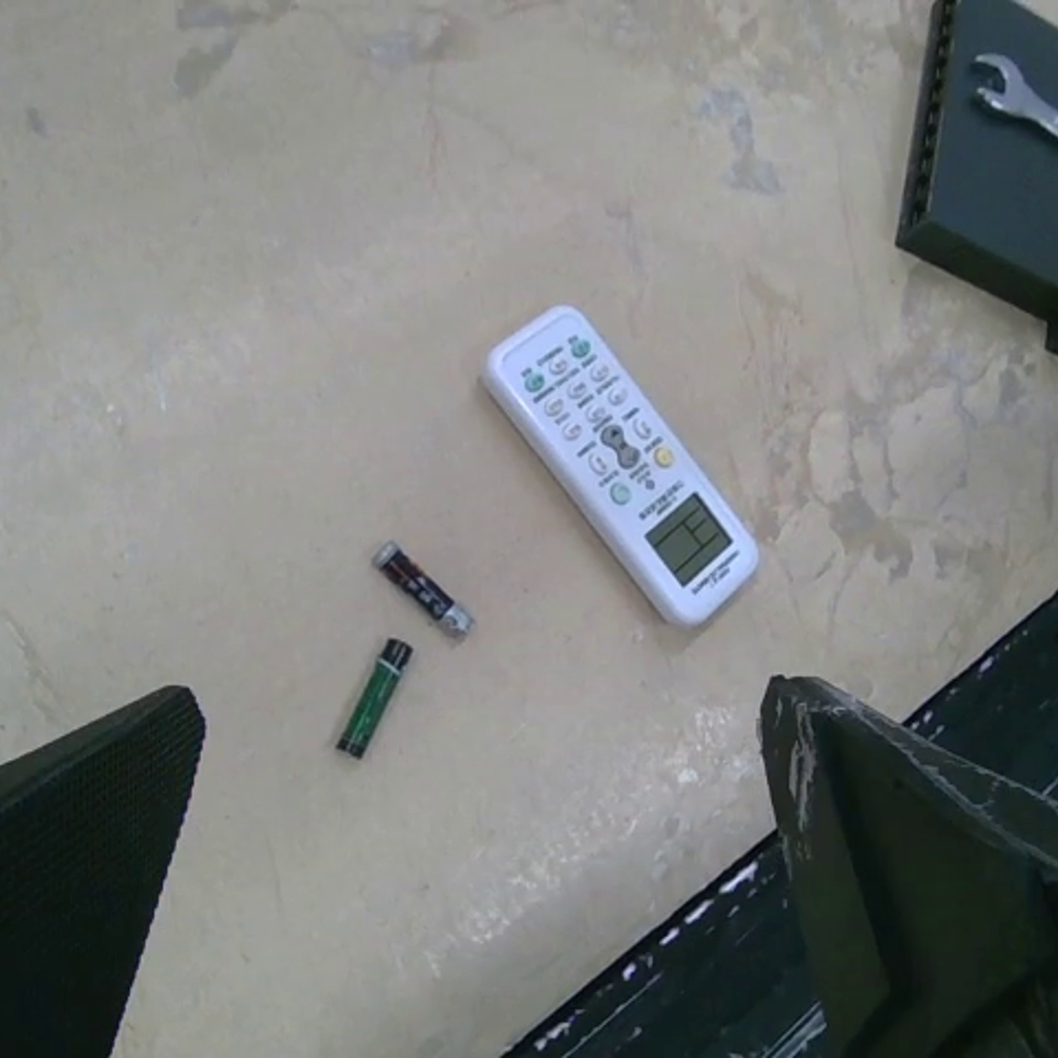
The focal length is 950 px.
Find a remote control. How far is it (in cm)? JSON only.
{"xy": [558, 380], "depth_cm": 36.3}
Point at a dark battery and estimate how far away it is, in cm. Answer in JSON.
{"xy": [395, 563], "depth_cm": 34.2}
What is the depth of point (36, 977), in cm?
9.5
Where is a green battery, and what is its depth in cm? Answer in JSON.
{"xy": [389, 666], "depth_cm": 33.2}
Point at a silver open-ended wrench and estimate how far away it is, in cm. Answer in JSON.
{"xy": [1012, 100], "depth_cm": 47.2}
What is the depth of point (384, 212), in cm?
37.6
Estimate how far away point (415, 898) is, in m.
0.33
